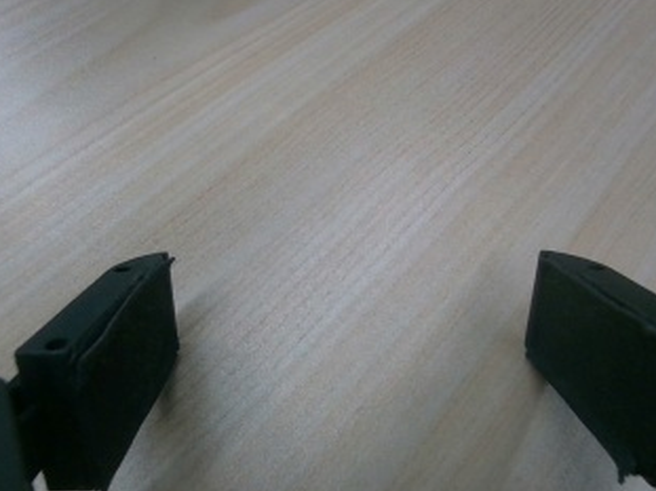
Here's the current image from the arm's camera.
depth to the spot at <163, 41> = 15.3 cm
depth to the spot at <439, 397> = 9.9 cm
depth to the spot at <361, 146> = 13.3 cm
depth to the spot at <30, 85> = 14.1 cm
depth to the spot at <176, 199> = 12.1 cm
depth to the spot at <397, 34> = 15.9 cm
